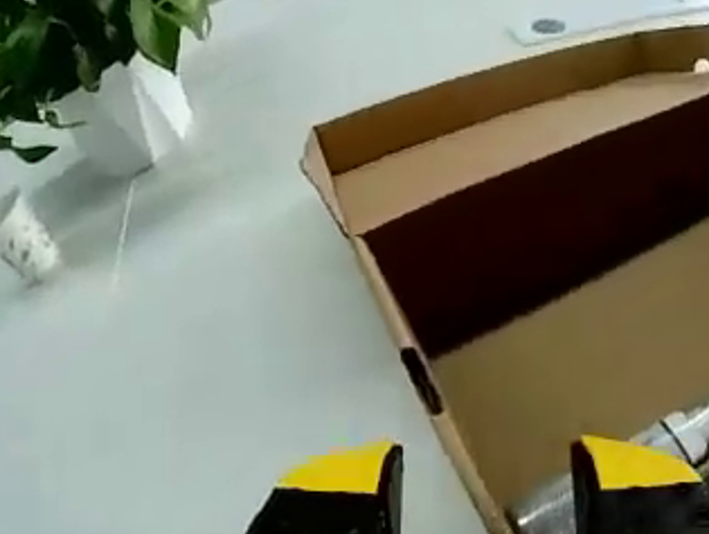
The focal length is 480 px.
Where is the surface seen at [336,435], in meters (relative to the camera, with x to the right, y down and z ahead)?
(-0.014, 0.092, 0.251)

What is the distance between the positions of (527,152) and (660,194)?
0.100 meters

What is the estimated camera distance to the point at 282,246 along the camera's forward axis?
1.152ft

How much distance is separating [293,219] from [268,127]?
147mm

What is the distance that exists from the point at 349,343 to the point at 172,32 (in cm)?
28.0

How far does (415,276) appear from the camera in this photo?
0.233 metres

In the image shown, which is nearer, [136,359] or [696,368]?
[696,368]

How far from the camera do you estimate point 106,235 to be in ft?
1.449

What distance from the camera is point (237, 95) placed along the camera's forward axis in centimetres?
53.6

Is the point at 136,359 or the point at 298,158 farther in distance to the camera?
the point at 298,158

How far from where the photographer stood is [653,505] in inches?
2.67

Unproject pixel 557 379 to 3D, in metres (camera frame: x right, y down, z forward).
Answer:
(0.103, 0.061, 0.227)

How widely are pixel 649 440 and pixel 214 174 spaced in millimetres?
411

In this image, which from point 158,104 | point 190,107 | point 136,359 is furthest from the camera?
point 190,107

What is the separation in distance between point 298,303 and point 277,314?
1.6 cm

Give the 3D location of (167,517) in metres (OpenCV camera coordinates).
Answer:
(-0.126, 0.150, 0.250)

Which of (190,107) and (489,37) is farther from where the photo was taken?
(190,107)

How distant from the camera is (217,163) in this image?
45.2cm

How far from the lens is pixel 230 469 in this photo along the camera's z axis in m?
0.257

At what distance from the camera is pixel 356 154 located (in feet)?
1.139

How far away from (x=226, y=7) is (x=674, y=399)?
95.8 centimetres

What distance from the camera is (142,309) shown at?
359 mm

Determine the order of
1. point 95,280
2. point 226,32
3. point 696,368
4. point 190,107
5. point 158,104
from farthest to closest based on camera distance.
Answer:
1. point 226,32
2. point 190,107
3. point 158,104
4. point 95,280
5. point 696,368
